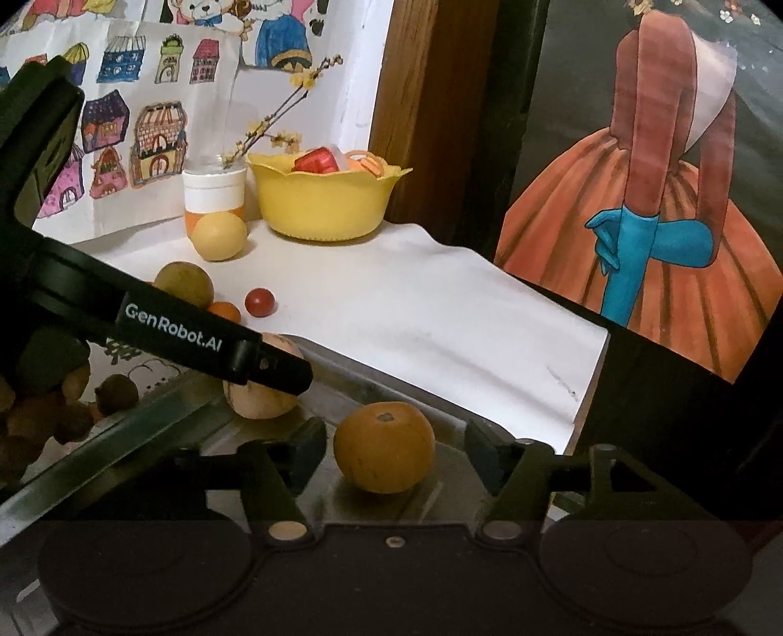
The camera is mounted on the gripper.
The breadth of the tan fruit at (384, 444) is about 5 centimeters.
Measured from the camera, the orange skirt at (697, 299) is 50 centimeters away.
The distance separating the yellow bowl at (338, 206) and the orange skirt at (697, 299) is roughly 64 centimeters.
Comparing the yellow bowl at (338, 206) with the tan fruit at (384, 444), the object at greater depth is the yellow bowl.
